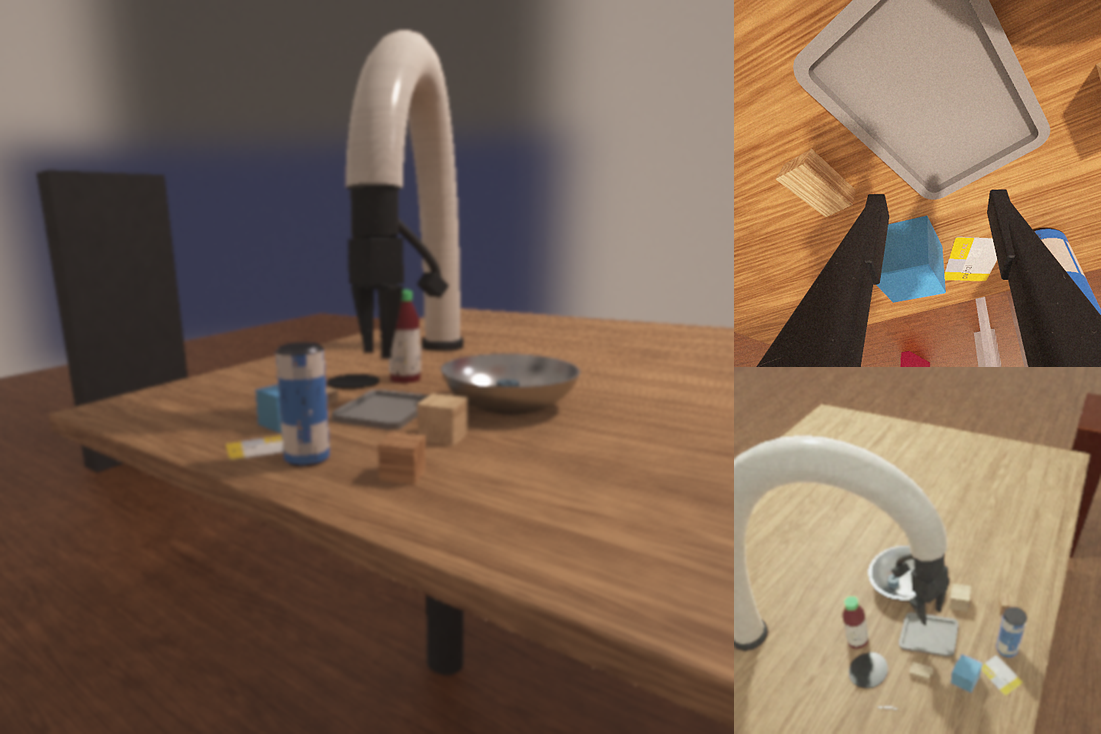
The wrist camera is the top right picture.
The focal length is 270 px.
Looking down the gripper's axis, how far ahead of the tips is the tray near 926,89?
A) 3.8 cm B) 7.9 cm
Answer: B
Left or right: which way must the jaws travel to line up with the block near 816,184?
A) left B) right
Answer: A
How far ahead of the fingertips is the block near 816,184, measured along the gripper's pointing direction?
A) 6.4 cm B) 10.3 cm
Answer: A
